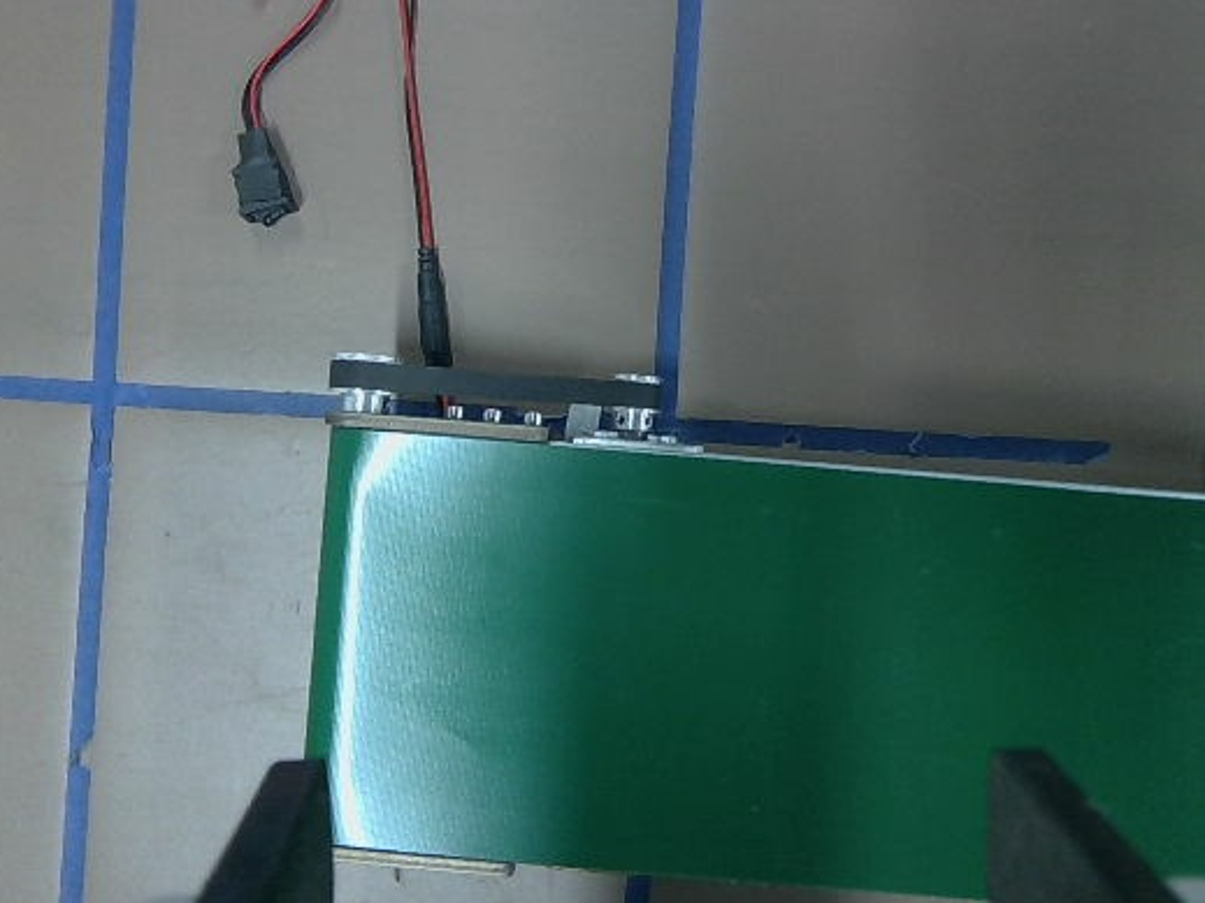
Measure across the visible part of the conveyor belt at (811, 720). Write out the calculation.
Physical size ≈ 14.6 cm
Opposite edges: (800, 882), (829, 468)
Size in pixels = √((829 − 800)² + (882 − 468)²) = 415 px
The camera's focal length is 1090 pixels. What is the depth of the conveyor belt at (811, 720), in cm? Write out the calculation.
Depth = focal length × physical size / size in pixels = 1090 × 14.6 / 415 = 38.3 cm
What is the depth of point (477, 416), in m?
0.406
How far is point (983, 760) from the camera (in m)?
0.377
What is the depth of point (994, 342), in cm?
45.8
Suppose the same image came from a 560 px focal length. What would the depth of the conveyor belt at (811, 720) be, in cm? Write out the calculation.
Depth = focal length × physical size / size in pixels = 560 × 14.6 / 415 = 19.7 cm
